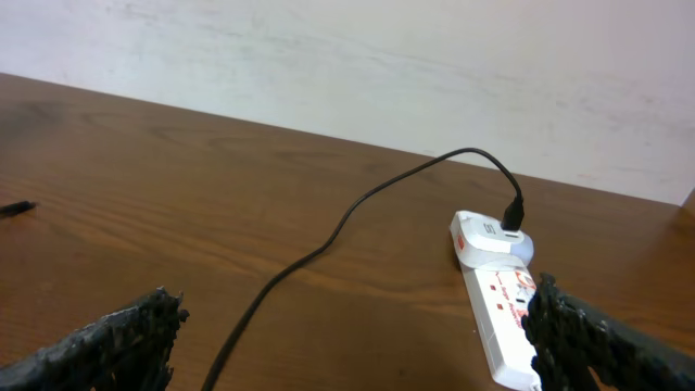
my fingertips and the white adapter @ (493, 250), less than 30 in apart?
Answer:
yep
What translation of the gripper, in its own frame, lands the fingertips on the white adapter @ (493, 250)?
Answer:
right 5.4 in; down 4.5 in; forward 8.1 in
